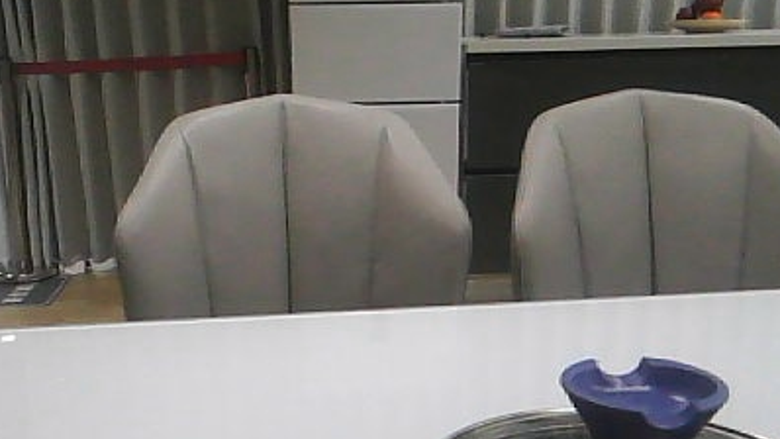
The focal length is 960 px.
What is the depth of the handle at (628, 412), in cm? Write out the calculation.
Physical size ≈ 4.7 cm
Endpoints: (579, 412), (714, 412)
Apparent size = 714 - 579 = 135 px
Depth = focal length * physical size / apparent size = 960 * 4.7 / 135 = 33.4 cm
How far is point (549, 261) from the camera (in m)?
1.324
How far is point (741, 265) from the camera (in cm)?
140.3
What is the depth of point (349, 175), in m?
1.391
